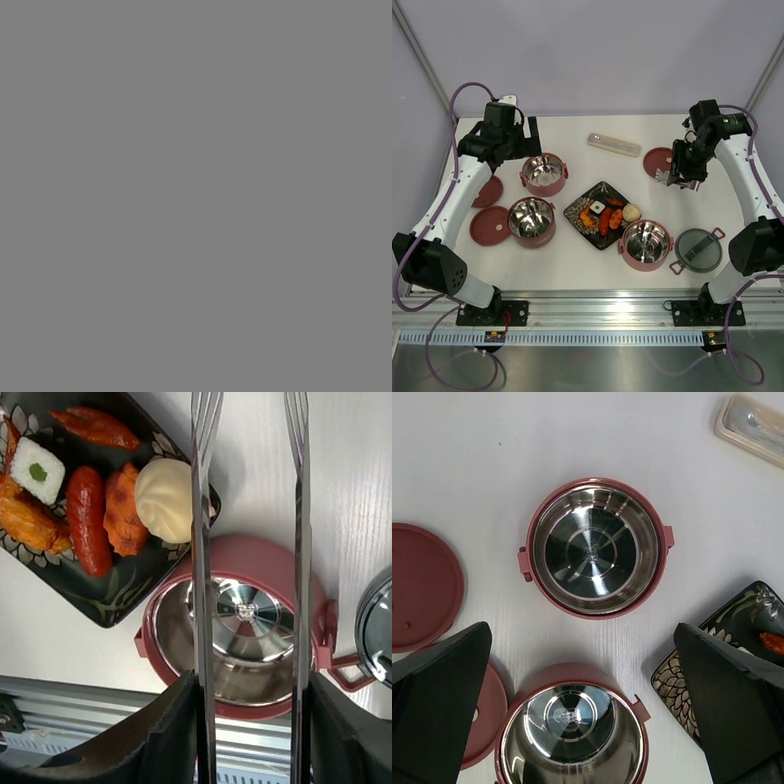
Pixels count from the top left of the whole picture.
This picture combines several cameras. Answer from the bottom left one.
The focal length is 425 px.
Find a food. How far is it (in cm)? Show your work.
Position in the image: (88, 518)
Edge pixels: (82, 467), (92, 575)
Size in pixels = √((92 − 82)² + (575 − 467)²) = 108 px
Actual size ≈ 9.0 cm
Depth = focal length × actual size ÷ size in pixels = 425 × 9.0 ÷ 108 = 35.4 cm
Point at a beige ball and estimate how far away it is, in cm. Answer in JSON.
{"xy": [166, 514], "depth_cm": 28.3}
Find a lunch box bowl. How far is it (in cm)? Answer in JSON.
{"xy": [253, 550], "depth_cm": 32.3}
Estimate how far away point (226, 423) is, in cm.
29.5
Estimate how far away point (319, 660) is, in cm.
31.2
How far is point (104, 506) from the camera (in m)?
0.335
